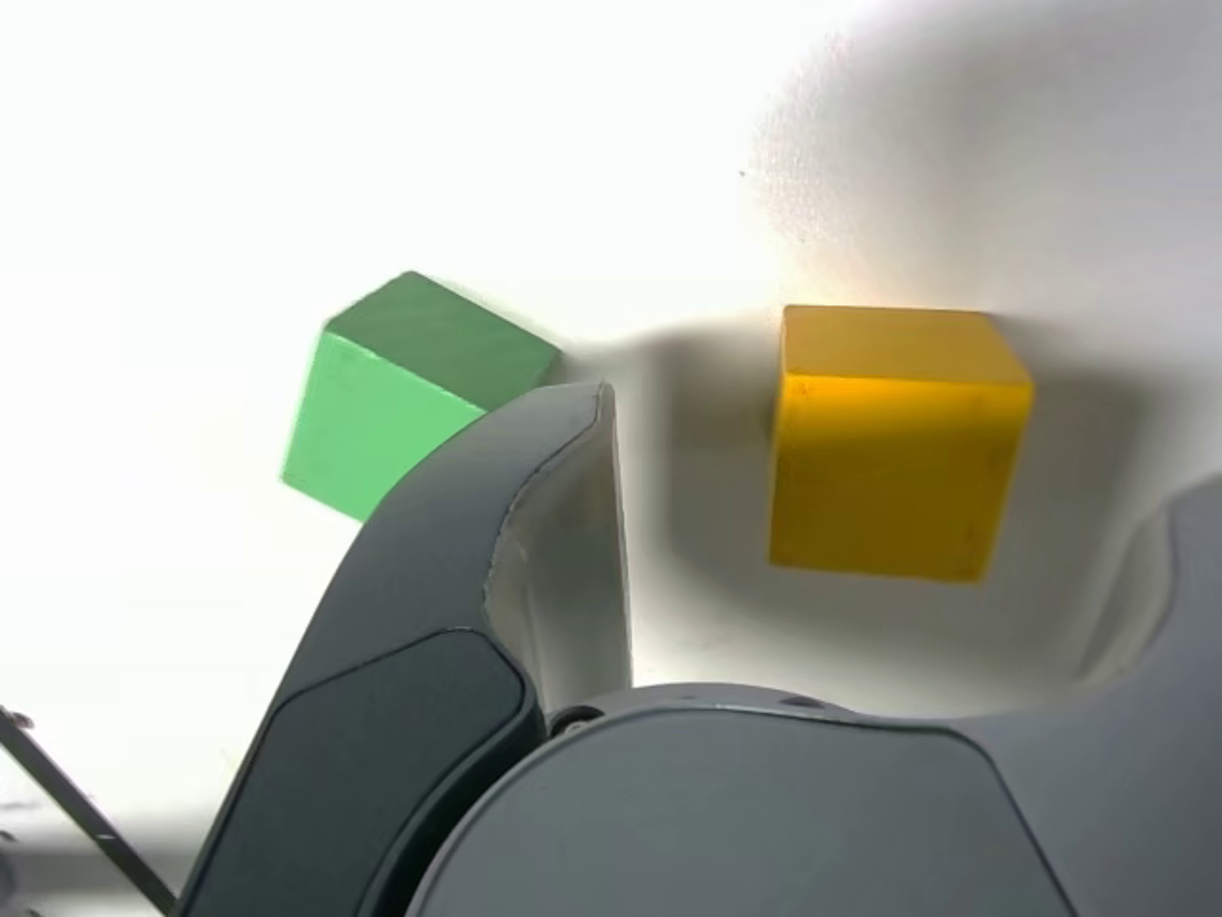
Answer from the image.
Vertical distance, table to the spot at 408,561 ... 4 in
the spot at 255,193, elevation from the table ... 0 in
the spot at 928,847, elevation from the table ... 5 in
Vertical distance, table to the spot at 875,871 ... 5 in
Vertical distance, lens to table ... 6 in
